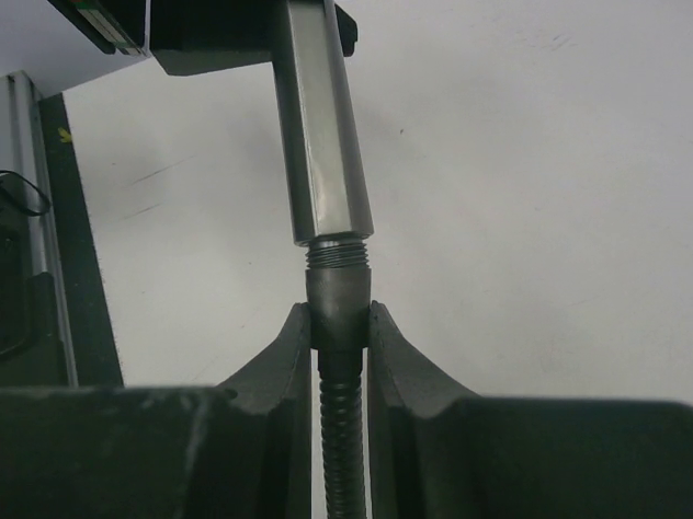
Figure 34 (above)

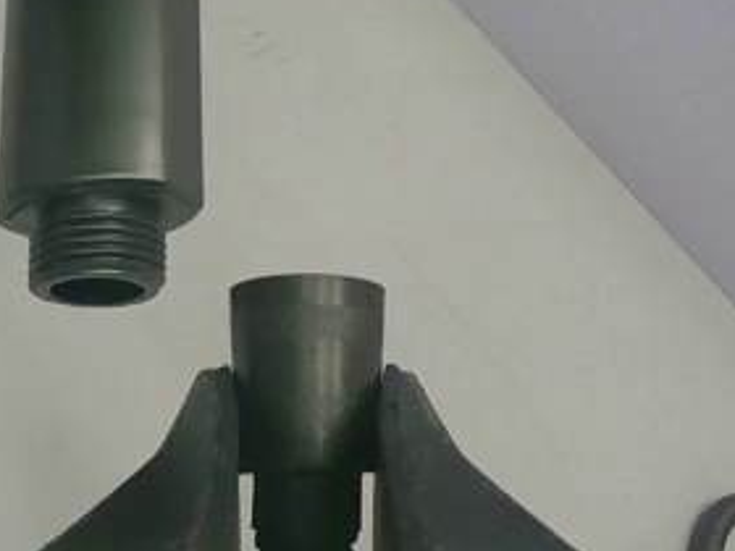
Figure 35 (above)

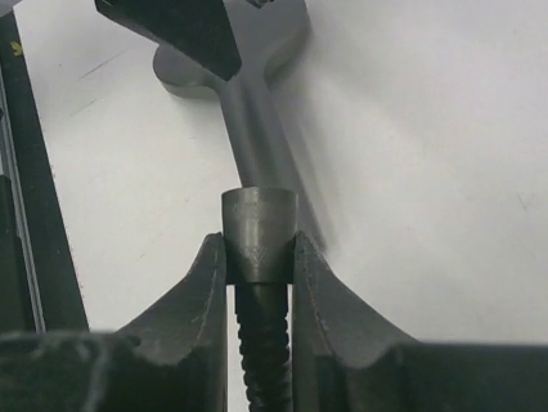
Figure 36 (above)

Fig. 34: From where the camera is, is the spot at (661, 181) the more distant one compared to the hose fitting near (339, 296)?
yes
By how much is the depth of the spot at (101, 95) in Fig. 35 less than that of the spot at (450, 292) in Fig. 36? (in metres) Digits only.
0.081
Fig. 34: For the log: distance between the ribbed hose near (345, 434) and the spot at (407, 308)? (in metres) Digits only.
0.150
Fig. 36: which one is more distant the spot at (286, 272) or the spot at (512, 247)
spot at (512, 247)
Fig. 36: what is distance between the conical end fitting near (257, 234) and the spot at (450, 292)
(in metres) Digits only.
0.133
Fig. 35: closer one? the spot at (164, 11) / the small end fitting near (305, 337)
small end fitting near (305, 337)
